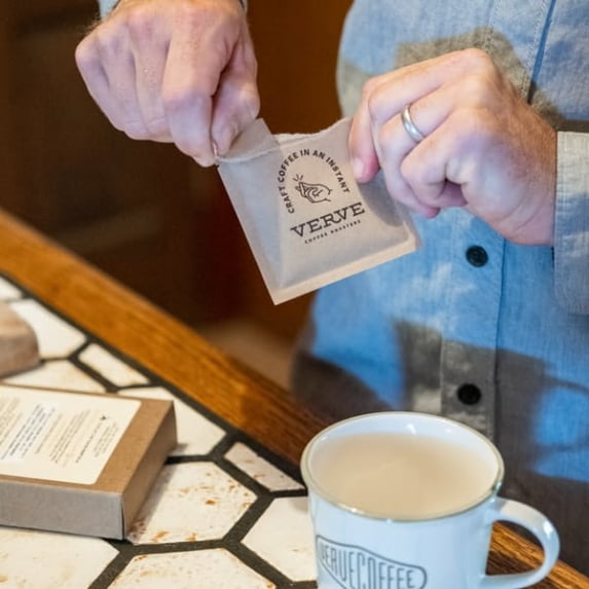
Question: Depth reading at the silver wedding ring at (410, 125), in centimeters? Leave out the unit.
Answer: 79.1

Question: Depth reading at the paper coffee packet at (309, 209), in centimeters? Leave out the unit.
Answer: 82.6

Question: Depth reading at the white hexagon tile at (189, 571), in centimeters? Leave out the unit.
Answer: 77.7

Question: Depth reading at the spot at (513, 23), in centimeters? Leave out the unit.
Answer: 90.1

